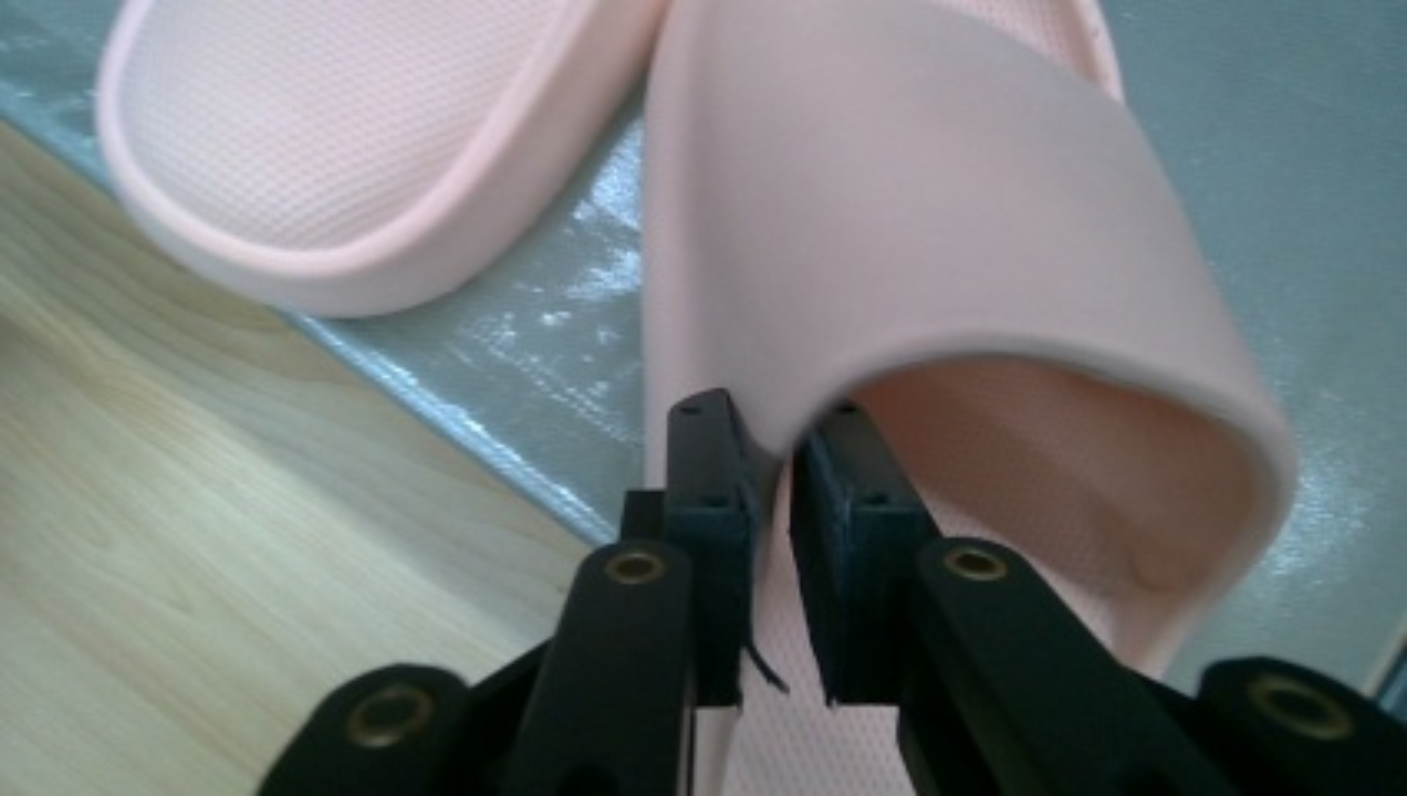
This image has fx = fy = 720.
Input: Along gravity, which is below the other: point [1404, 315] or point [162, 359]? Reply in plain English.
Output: Point [162, 359] is lower.
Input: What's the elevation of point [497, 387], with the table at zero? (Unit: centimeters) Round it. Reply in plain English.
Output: It's 19 cm up.
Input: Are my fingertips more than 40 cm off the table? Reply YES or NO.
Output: NO.
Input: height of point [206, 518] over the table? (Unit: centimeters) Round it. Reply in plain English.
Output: Its height is 0 cm.
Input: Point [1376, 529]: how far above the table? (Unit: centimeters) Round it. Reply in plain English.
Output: Its height is 18 cm.
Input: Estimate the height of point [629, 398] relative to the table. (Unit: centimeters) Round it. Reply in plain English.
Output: It's 19 cm up.
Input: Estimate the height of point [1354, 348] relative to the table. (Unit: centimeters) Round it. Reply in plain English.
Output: Its height is 18 cm.
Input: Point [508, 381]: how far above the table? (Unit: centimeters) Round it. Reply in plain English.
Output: Its height is 19 cm.
